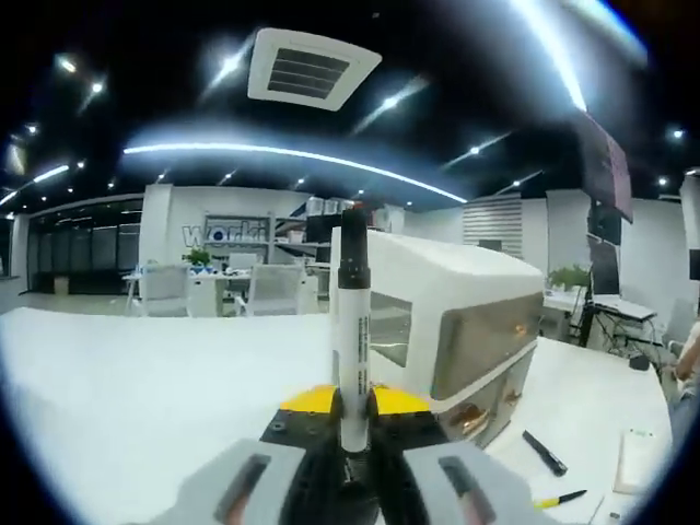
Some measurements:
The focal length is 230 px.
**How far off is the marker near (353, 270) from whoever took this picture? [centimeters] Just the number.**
9.3

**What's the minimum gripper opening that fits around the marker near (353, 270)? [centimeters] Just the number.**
1.2

